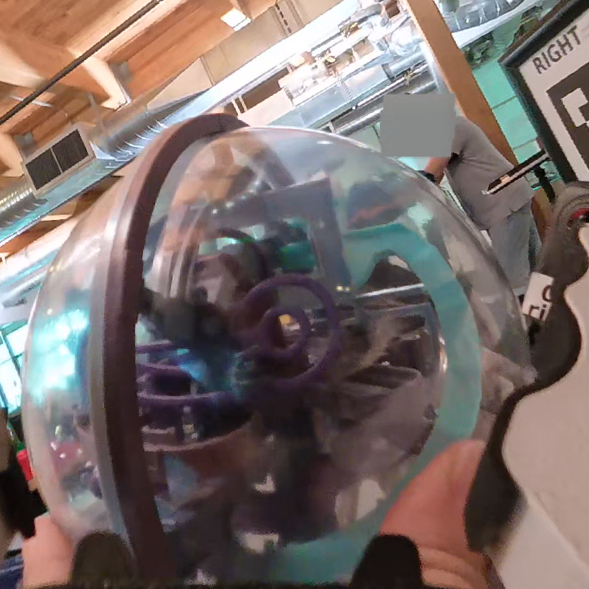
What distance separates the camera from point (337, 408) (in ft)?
0.44

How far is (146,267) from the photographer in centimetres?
12.6

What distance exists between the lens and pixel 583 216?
0.28 meters

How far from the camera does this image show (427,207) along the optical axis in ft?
0.53

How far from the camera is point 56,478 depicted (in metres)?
0.13

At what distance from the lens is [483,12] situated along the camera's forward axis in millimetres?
4827

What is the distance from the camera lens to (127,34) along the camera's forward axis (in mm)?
4277

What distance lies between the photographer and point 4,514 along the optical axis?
6.9cm

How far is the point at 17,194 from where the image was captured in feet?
14.78
